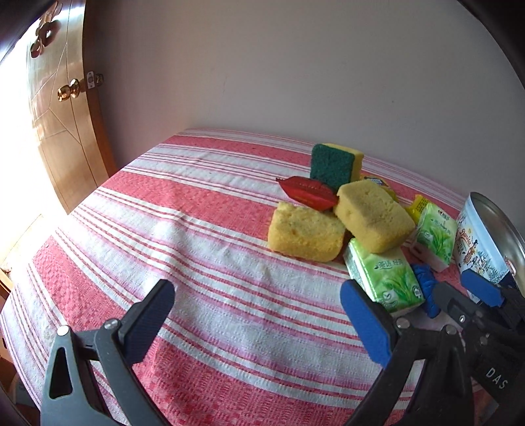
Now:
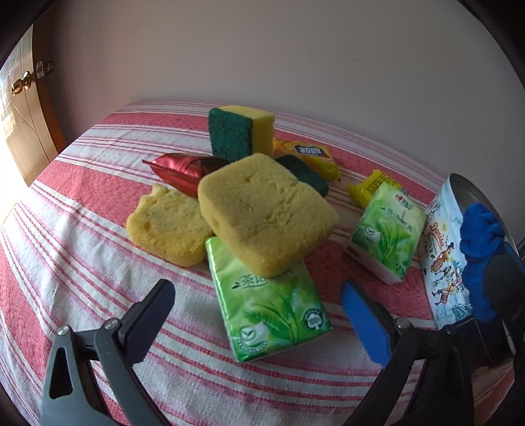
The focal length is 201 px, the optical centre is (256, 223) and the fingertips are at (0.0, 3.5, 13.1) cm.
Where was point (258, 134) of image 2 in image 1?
[355, 166]
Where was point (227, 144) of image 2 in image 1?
[329, 172]
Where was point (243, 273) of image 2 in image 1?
[378, 260]
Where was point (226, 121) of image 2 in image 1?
[332, 154]
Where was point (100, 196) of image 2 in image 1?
[205, 207]
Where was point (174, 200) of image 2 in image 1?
[305, 213]
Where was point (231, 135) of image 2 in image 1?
[335, 166]
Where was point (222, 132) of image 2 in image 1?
[326, 162]
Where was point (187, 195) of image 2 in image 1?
[315, 209]
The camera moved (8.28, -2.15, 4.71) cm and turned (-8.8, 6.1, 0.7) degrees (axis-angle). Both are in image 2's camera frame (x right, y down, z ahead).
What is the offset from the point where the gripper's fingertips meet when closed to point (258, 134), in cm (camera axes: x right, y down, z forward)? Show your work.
In image 1: (355, 166)
Lens distortion: too large to triangulate
Depth by eye ≈ 13.9 cm
Right of the camera ≈ 0.1 cm
Down from the camera ≈ -6.6 cm
Offset = (right, down, depth) − fingertips = (0.1, -6.6, 13.9) − (0.0, 3.5, 13.1) = (0.1, -10.1, 0.8) cm
Would closing now pinch that exact spot? no
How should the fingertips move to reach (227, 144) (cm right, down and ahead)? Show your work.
In image 1: (329, 172)
Lens distortion: too large to triangulate
Depth by eye ≈ 15.7 cm
Right of the camera ≈ -2.5 cm
Down from the camera ≈ -6.6 cm
Offset = (right, down, depth) − fingertips = (-2.5, -6.6, 15.7) − (0.0, 3.5, 13.1) = (-2.5, -10.1, 2.6) cm
Would closing now pinch that exact spot? no
